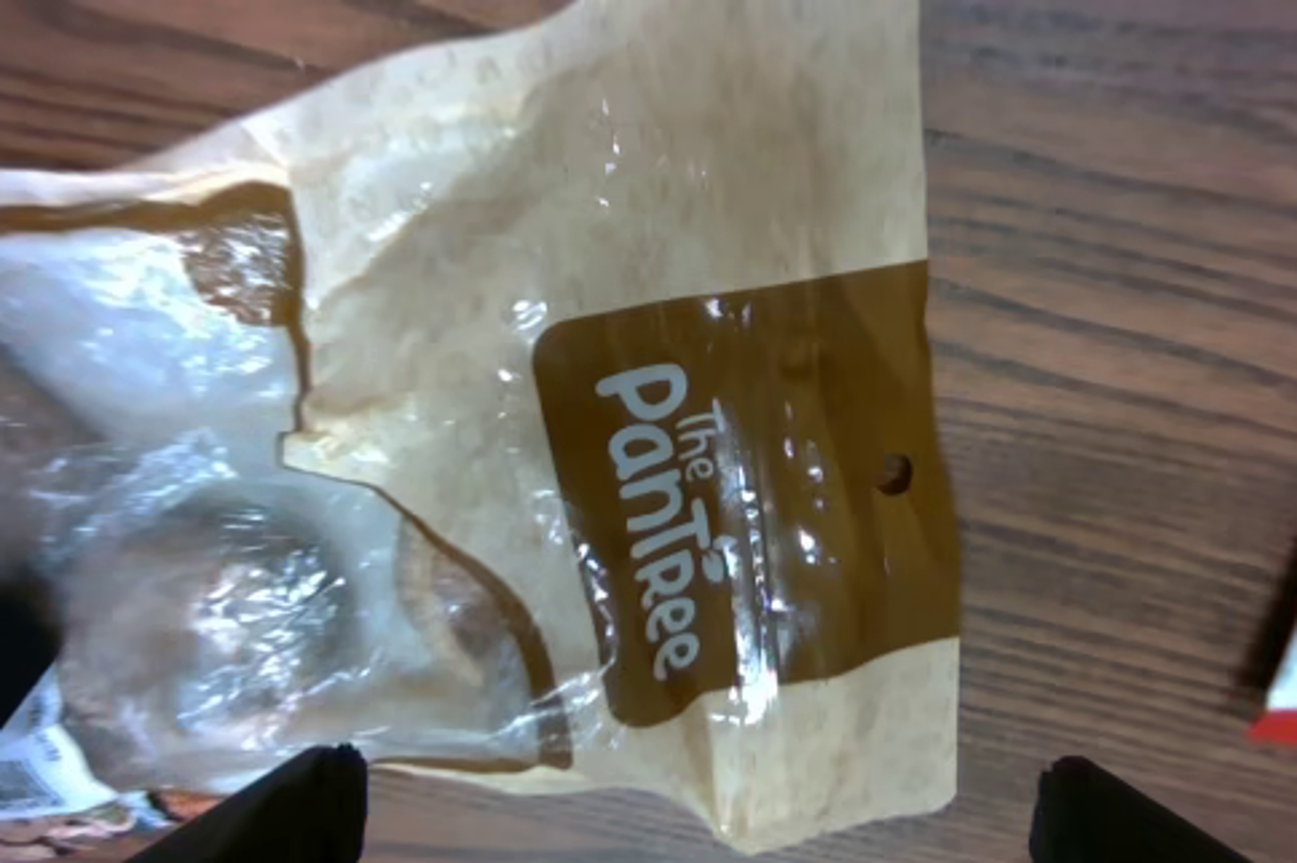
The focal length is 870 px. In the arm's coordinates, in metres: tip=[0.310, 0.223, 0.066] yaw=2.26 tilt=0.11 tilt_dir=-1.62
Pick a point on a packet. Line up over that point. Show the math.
Packet: pixel (478, 505)
Spot straight below the gripper: (732, 573)
Offset right in the image ≈ -0.042 m
Offset up in the image ≈ 0.011 m
Image right, in the arm's axes = (cos(yaw), sin(yaw)) = (cos(2.26), sin(2.26)) = (-0.636, 0.772)
Image up, in the arm's axes = (-sin(yaw), cos(yaw)) = (-0.772, -0.636)
Move = offset right × image right + offset up × image up = -0.042 × (-0.636, 0.772) + 0.011 × (-0.772, -0.636) = (0.018, -0.039) m
Target = tip + move = (0.310, 0.223) + (0.018, -0.039) = (0.328, 0.184) m
Length of the move = √(0.018² + (-0.039)²) = 0.043 m
Lined up before the move (within 0.02 m)? 0.043 ≥ 0.02, so no
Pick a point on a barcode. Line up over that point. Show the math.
Barcode: pixel (1, 786)
Spot straight below the gripper: (732, 573)
Offset right in the image ≈ -0.141 m
Offset up in the image ≈ -0.050 m
Image right, in the arm's axes = (cos(yaw), sin(yaw)) = (cos(2.26), sin(2.26)) = (-0.636, 0.772)
Image up, in the arm's axes = (-sin(yaw), cos(yaw)) = (-0.772, -0.636)
Move = offset right × image right + offset up × image up = -0.141 × (-0.636, 0.772) + (-0.050) × (-0.772, -0.636) = (0.128, -0.077) m
Target = tip + move = (0.310, 0.223) + (0.128, -0.077) = (0.438, 0.146) m
Length of the move = √(0.128² + (-0.077)²) = 0.149 m
Lined up before the move (within 0.02 m)? 0.149 ≥ 0.02, so no
